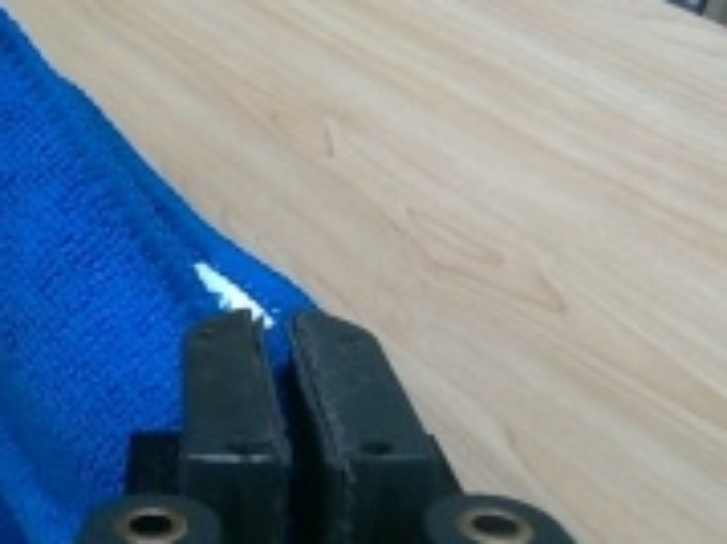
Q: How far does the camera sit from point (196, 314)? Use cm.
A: 10.9 centimetres
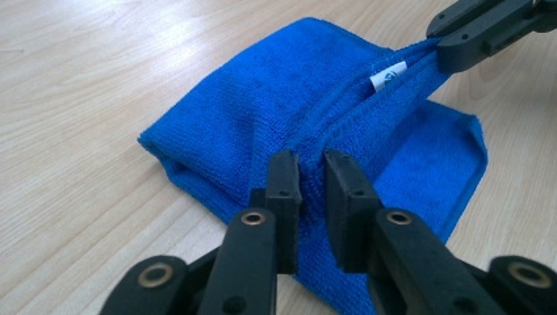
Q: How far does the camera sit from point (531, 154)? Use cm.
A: 18.9 centimetres
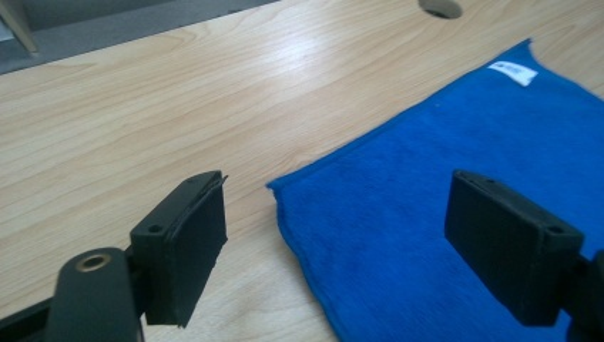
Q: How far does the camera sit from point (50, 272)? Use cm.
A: 15.2 centimetres
